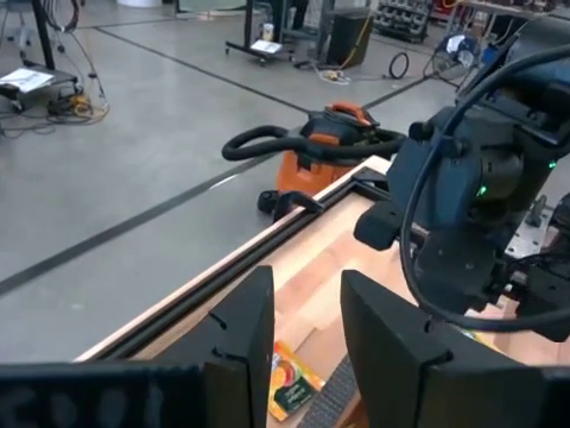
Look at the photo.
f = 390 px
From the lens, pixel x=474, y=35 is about 4533 millimetres away.
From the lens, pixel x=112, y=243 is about 1771 millimetres away.
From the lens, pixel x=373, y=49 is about 5151 millimetres away.
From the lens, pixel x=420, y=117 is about 3559 millimetres away.
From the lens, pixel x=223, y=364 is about 55 millimetres away.
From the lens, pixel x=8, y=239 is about 1701 millimetres away.
